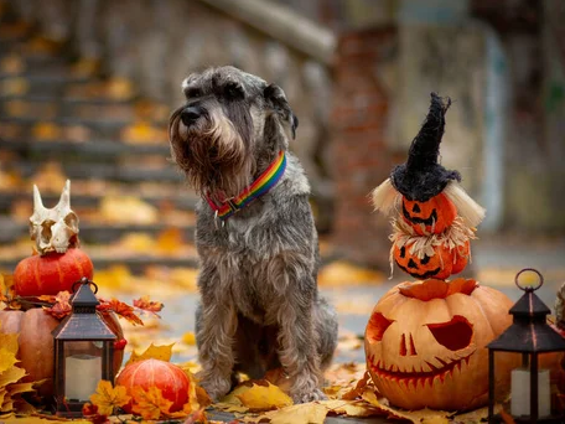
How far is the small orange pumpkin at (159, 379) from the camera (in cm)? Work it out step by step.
Edges: (117, 375), (188, 401)
Physical span ≈ 29.2 cm
Apparent span = √((188 − 117)² + (401 − 375)²) = 76 px
Focal length ≈ 920 px
Depth = focal length × physical span / apparent span = 920 × 29.2 / 76 = 353.5 cm
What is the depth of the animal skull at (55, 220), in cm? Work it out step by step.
Edges: (66, 179), (66, 251)
Physical span ≈ 30.5 cm
Apparent span = 251 − 179 = 72 px
Depth = focal length × physical span / apparent span = 920 × 30.5 / 72 = 389.7 cm
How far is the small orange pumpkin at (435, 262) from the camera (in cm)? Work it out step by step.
Edges: (392, 259), (470, 256)
Physical span ≈ 30.6 cm
Apparent span = √((470 − 392)² + (259 − 256)²) = 78 px
Depth = focal length × physical span / apparent span = 920 × 30.6 / 78 = 360.9 cm
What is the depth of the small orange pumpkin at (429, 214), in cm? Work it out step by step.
Edges: (401, 214), (457, 214)
Physical span ≈ 21.8 cm
Apparent span = 457 − 401 = 56 px
Depth = focal length × physical span / apparent span = 920 × 21.8 / 56 = 358.1 cm
